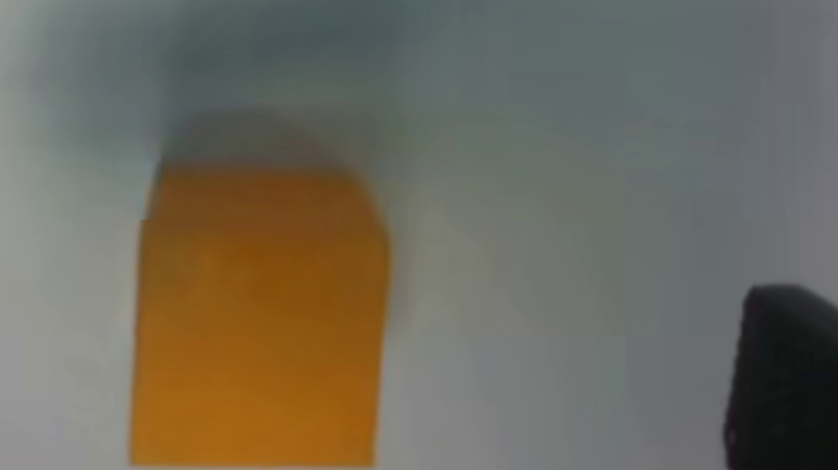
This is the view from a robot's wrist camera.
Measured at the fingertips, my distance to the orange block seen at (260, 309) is 50 millimetres.
